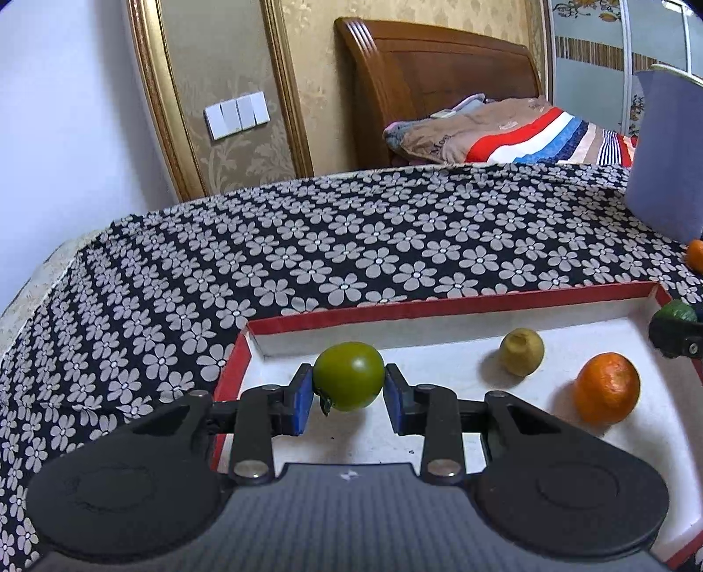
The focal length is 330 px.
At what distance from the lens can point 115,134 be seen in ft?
2.019

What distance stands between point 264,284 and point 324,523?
0.882ft

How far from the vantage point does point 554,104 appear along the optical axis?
240.2cm

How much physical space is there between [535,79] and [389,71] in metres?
1.645

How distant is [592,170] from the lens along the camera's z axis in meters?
0.432

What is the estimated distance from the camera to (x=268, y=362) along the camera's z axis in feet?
0.708

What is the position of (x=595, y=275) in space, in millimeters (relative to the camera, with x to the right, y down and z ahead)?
(233, -16, 244)

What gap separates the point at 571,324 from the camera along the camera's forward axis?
0.653 feet

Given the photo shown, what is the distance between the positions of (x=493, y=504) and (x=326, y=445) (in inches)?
5.48

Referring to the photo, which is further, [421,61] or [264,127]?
[421,61]

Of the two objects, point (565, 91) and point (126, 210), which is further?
point (565, 91)

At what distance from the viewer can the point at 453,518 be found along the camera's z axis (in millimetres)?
46

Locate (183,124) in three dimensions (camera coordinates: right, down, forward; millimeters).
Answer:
(-400, -411, 653)

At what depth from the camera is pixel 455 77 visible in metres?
1.161

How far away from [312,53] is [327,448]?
1.073 meters

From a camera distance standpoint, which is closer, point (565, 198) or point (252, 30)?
point (565, 198)

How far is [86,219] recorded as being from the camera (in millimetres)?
636
